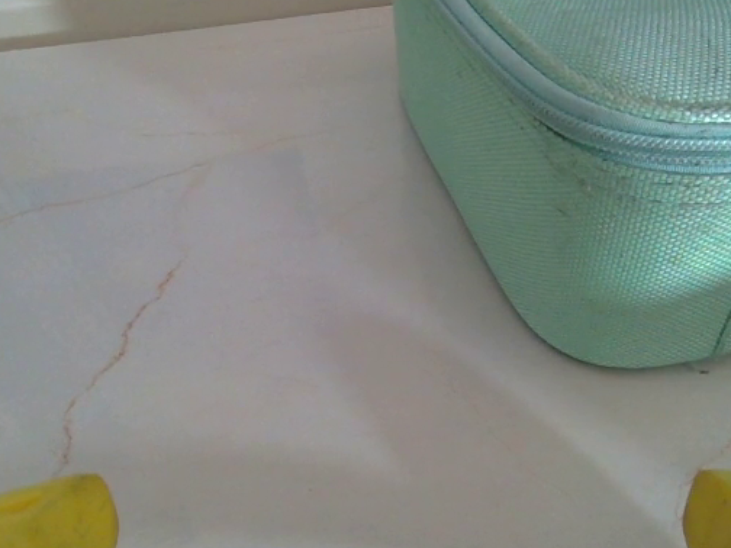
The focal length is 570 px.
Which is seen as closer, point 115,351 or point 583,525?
point 583,525

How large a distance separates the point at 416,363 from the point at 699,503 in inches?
4.34

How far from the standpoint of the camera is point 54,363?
8.18 inches

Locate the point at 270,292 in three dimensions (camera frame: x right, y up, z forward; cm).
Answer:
(-3.6, -0.7, 22.0)

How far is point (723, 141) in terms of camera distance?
4.83 inches

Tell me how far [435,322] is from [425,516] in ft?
0.224

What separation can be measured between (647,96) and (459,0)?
75 millimetres

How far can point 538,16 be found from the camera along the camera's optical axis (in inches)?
6.18

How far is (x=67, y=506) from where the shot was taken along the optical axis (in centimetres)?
8.3

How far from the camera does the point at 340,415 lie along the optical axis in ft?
0.593

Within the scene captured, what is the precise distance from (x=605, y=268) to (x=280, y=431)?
10.8 centimetres

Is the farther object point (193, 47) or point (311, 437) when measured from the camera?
point (193, 47)

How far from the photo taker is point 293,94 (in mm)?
319

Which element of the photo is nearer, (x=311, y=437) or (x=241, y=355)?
(x=311, y=437)

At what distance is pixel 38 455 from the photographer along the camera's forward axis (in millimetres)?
183

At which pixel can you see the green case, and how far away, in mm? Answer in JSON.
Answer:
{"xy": [620, 132], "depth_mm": 127}

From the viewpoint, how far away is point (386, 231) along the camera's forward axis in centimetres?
23.7

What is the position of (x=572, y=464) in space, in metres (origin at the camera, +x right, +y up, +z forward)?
(0.060, -0.055, 0.161)
